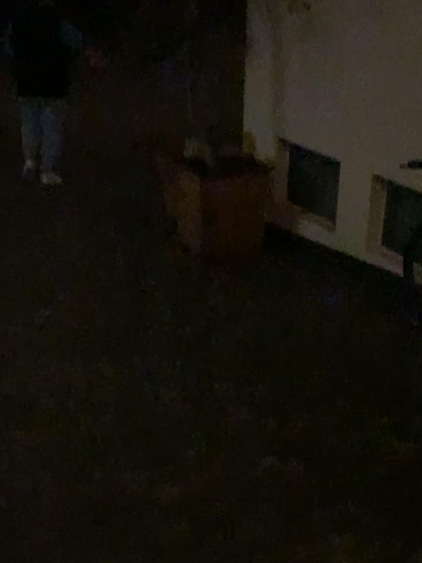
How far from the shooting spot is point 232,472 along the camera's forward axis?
10.5 ft

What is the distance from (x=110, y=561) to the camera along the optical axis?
2.64 metres

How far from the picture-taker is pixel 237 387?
3977mm

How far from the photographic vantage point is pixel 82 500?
9.79ft

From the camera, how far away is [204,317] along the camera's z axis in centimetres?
495

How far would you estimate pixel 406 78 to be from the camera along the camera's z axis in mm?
4983
